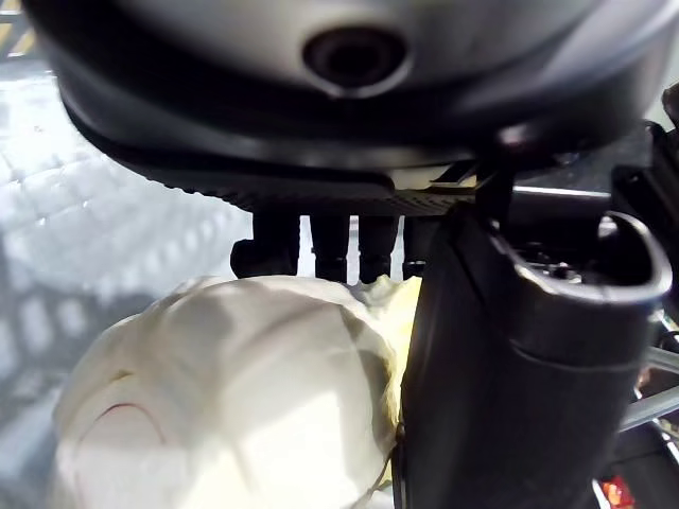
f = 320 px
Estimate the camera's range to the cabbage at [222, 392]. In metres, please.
approximately 0.078 metres
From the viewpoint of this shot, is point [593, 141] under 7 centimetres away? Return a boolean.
true
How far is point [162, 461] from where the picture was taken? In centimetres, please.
approximately 7.5 centimetres
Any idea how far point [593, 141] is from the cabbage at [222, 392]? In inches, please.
approximately 3.6 inches
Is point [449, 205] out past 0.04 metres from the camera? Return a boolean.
true
